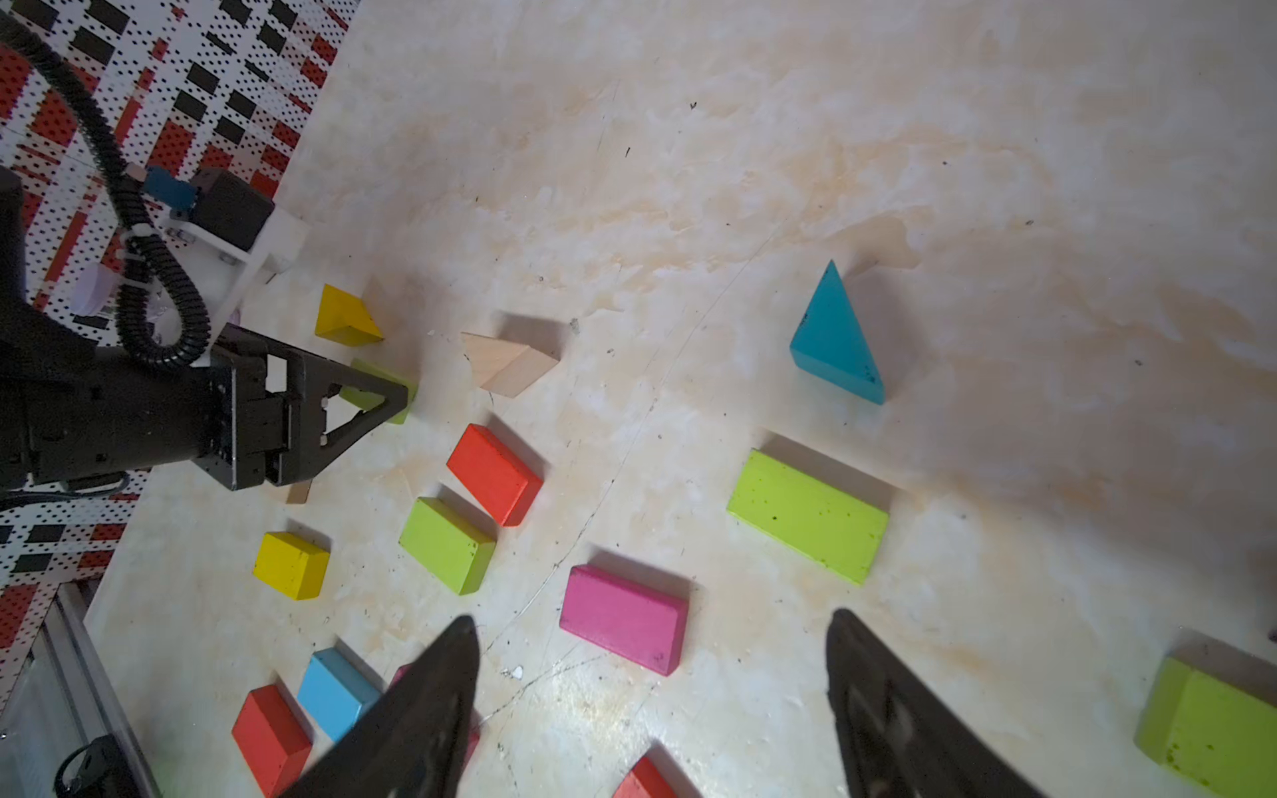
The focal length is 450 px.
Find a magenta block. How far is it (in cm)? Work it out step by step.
Position in the image: (618, 613)
Opposite edges: (564, 597), (682, 641)
Span in pixels = sqrt((682 - 564)^2 + (641 - 597)^2) = 126 px
Real span ≈ 6.1 cm
Depth = focal length * real span / span in pixels = 450 * 6.1 / 126 = 21.8 cm
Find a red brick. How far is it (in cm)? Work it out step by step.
Position in the image: (494, 475)
Opposite edges: (473, 496), (513, 454)
Span in pixels = sqrt((513 - 473)^2 + (496 - 454)^2) = 58 px
Real span ≈ 3.4 cm
Depth = focal length * real span / span in pixels = 450 * 3.4 / 58 = 26.4 cm
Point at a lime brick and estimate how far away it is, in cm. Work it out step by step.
Position in the image: (822, 522)
Opposite edges: (792, 548), (823, 483)
Span in pixels = sqrt((823 - 792)^2 + (548 - 483)^2) = 72 px
Real span ≈ 2.8 cm
Depth = focal length * real span / span in pixels = 450 * 2.8 / 72 = 17.5 cm
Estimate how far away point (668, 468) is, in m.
0.233
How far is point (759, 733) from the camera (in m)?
0.191
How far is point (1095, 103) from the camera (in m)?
0.190
